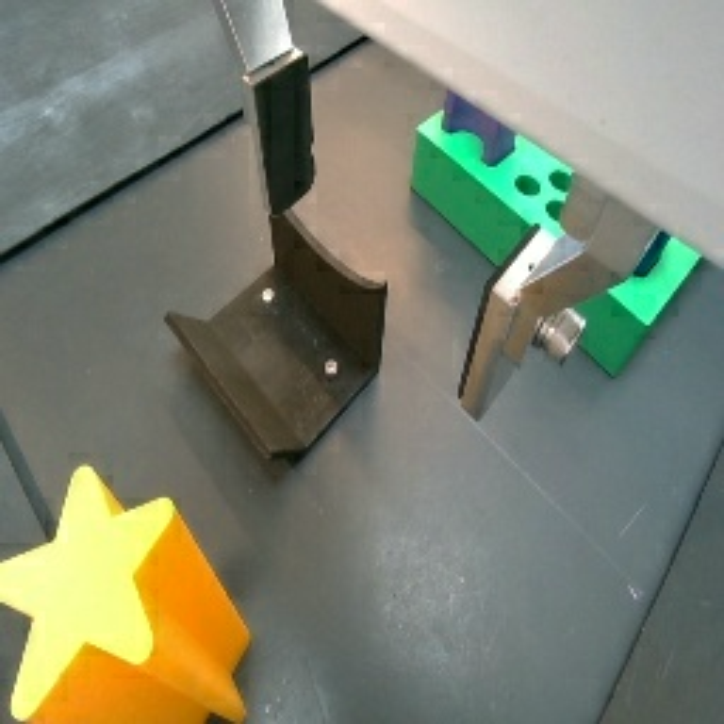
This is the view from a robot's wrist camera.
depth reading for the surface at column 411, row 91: 52.3 cm
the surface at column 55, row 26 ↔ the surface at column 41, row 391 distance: 26.6 cm
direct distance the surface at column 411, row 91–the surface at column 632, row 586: 44.0 cm
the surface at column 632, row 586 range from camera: 27.6 cm
